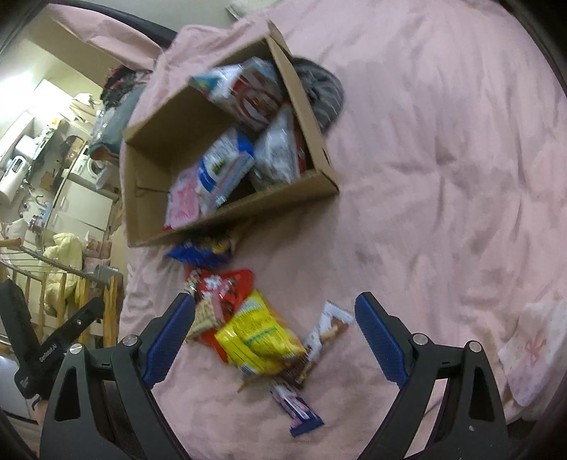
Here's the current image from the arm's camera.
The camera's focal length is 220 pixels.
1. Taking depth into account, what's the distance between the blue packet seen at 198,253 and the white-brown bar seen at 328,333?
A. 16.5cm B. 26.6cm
A
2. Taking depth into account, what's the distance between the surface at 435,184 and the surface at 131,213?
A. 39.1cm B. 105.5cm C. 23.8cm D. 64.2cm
A
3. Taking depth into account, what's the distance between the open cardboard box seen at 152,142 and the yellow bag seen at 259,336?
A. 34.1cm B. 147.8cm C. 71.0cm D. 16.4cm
A
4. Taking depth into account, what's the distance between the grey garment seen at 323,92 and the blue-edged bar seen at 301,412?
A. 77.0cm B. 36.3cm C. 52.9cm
B
